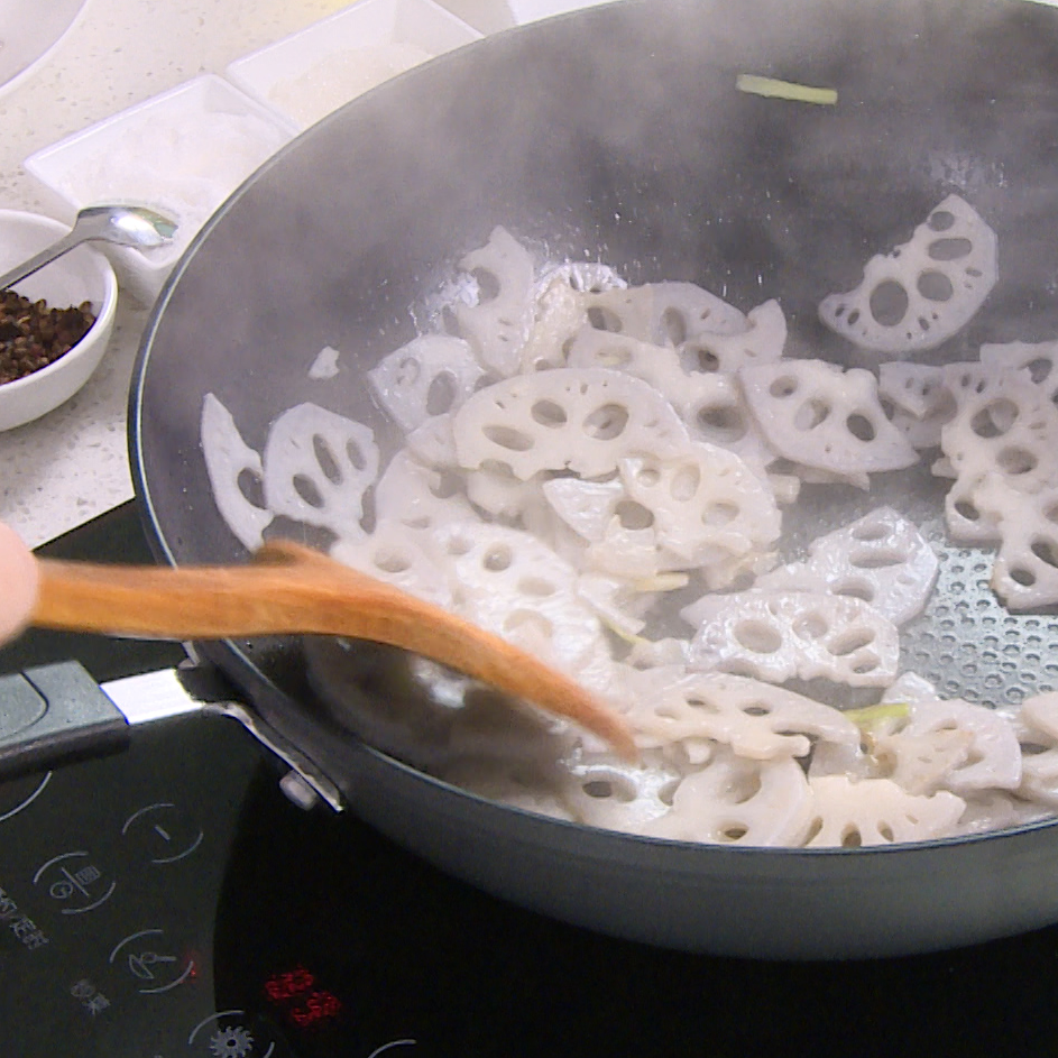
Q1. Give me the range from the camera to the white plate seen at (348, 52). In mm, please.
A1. 659

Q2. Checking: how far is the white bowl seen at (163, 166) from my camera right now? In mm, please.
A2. 620

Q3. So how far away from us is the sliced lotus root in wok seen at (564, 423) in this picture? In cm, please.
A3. 58

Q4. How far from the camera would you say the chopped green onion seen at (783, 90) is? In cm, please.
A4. 60

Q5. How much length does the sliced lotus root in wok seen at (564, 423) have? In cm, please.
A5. 6

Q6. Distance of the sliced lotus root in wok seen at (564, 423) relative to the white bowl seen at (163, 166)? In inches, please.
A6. 6

